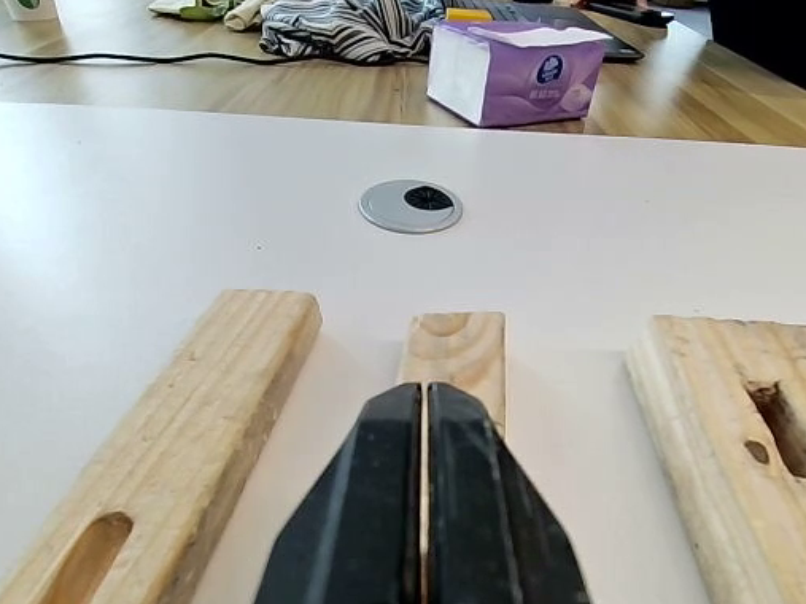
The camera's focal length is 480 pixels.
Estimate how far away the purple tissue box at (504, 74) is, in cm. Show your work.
Real size ≈ 15.3 cm
Edge pixels: (428, 73), (597, 76)
Apparent size = √((597 - 428)² + (76 - 73)²) = 169 px
Distance = focal length · real size / apparent size = 480 · 15.3 / 169 = 43.5 cm
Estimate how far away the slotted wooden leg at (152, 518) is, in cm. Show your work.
Real size ≈ 4.1 cm
Edge pixels: (83, 469), (209, 558)
Apparent size = √((209 - 83)² + (558 - 469)²) = 154 px
Distance = focal length · real size / apparent size = 480 · 4.1 / 154 = 12.8 cm
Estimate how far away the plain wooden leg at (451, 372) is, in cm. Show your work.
Real size ≈ 3.1 cm
Edge pixels: (398, 372), (504, 372)
Apparent size = 504 - 398 = 106 px
Distance = focal length · real size / apparent size = 480 · 3.1 / 106 = 14.0 cm
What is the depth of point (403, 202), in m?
0.285
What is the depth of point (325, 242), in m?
0.250
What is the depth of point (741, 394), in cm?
15.1
